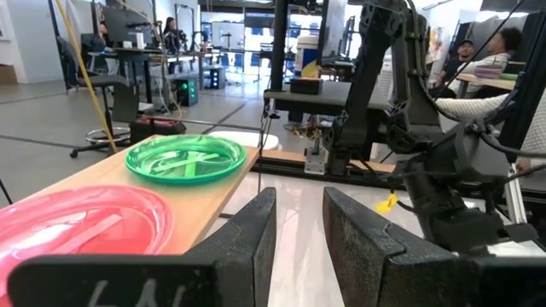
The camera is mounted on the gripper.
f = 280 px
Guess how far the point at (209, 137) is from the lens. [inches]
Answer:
17.7 inches.
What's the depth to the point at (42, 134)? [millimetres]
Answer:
3176 millimetres.
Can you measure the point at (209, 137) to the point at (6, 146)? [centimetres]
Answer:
357.9 centimetres.
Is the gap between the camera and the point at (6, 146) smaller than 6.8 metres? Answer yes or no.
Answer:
Yes.
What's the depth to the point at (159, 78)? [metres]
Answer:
4.433 metres.
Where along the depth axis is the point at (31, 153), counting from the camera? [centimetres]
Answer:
269.1 centimetres.
